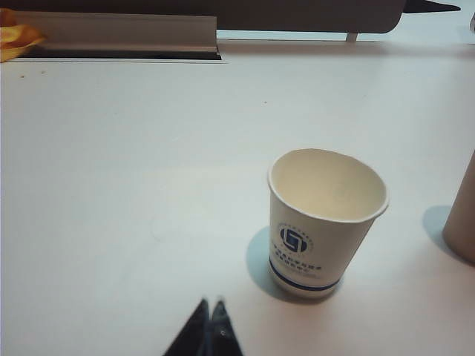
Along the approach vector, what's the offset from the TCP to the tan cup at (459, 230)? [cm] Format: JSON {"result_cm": 15}
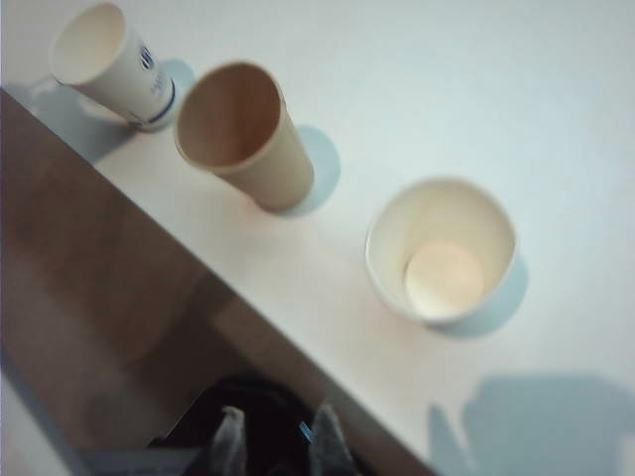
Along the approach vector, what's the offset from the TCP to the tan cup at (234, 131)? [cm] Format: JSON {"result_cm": 26}
